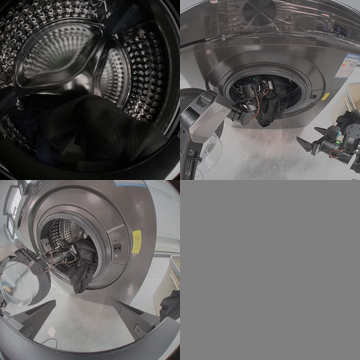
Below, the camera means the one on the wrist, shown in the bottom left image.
Camera distance of the point at (94, 219)? Answer: 0.114 m
Checking: how far is the point at (81, 214) from my camera right now? Answer: 0.112 m
Does the camera see the point at (121, 266) at a greater distance than the point at (107, 220)? Answer: Yes
Give me the depth of the point at (130, 228). Answer: 0.097 m
